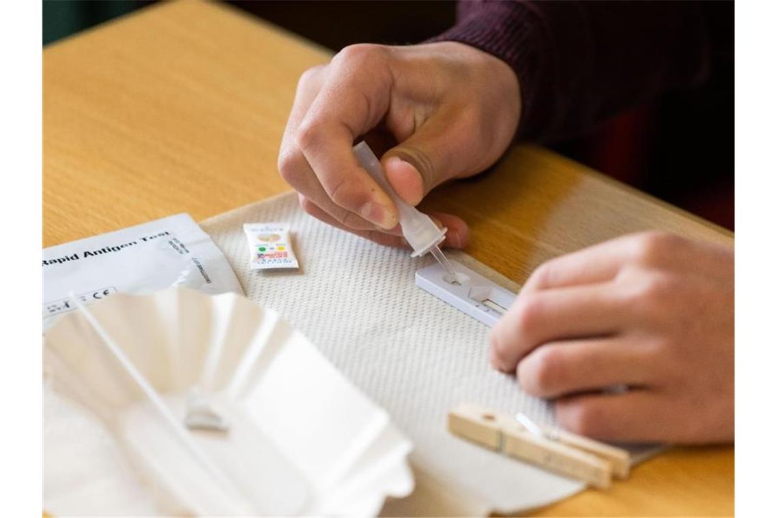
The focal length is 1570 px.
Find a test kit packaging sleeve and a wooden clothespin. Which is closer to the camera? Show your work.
Test kit packaging sleeve: at (134, 265), depth: about 63.4 cm
Wooden clothespin: at (540, 445), depth: about 54.0 cm
Compare the depths: 54.0 < 63.4
Answer: wooden clothespin
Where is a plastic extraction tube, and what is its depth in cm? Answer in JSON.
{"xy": [407, 213], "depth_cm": 63.6}
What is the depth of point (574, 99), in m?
0.790
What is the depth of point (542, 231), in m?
0.675
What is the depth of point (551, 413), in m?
0.562
